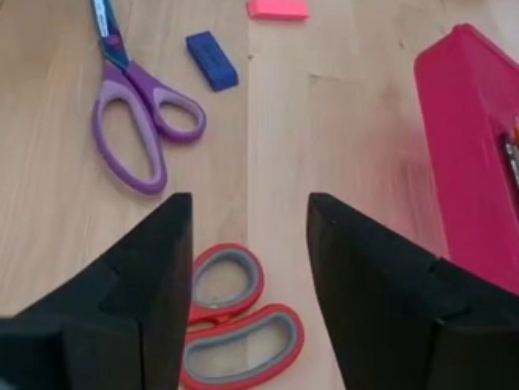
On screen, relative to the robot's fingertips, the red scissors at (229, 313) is lower.
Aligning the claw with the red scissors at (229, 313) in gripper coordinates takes 0.6 cm right and 13.3 cm down.
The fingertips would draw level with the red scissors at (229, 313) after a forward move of 12.3 cm.
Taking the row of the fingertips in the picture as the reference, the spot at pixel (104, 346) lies below it.
